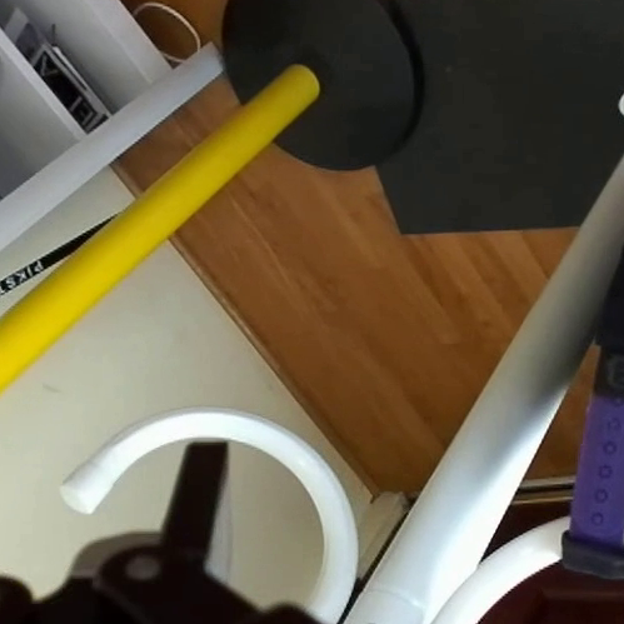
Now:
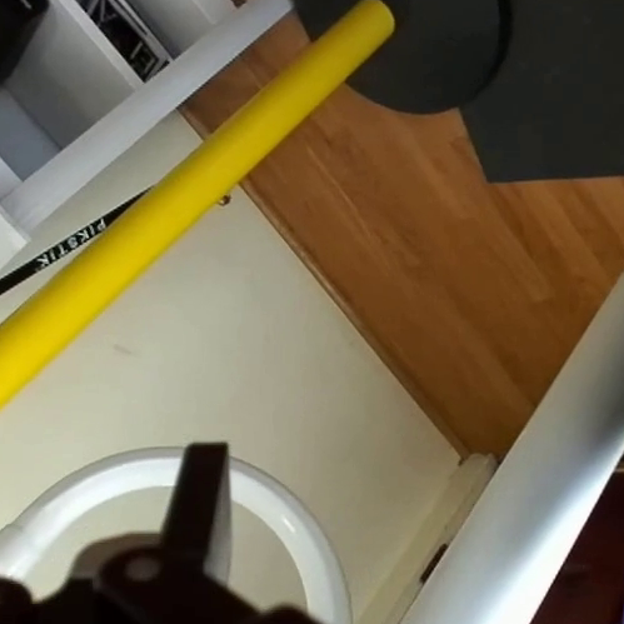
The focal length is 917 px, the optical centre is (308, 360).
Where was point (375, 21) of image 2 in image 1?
[302, 86]
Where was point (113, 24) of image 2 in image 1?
[54, 79]
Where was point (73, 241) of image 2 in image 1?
[11, 281]
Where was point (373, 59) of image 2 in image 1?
[298, 120]
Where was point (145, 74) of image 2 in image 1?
[85, 126]
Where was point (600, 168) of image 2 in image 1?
[503, 222]
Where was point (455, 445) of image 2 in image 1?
[367, 484]
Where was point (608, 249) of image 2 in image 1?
[509, 296]
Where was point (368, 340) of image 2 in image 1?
[285, 384]
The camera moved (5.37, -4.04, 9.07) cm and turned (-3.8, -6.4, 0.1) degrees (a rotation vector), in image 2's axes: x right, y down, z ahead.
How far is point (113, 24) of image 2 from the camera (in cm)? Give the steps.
In image 1: (54, 79)
Lens distortion: small
Without the rotation = (54, 79) rotated by (3.8, 6.4, -0.1) degrees = (156, 19)
Disparity in x = 156 - 113 = 43 px
Pixels from centre = 156 - 308 = -152 px
Depth = (focal length · move right - pixels from centre · move ahead) / disparity = (917 · 5.37 - (-152) · 9.07) / 43 = (4924.29 - (-1378.64)) / 43 = 6302.93 / 43 = 146.6 cm
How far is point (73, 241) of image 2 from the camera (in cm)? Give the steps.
In image 1: (11, 281)
Lens distortion: small
Without the rotation = (11, 281) rotated by (3.8, 6.4, -0.1) degrees = (119, 223)
Disparity in x = 119 - 73 = 46 px
Pixels from centre = 119 - 308 = -189 px
Depth = (focal length · move right - pixels from centre · move ahead) / disparity = (917 · 5.37 - (-189) · 9.07) / 46 = (4924.29 - (-1714.23)) / 46 = 6638.52 / 46 = 144.3 cm
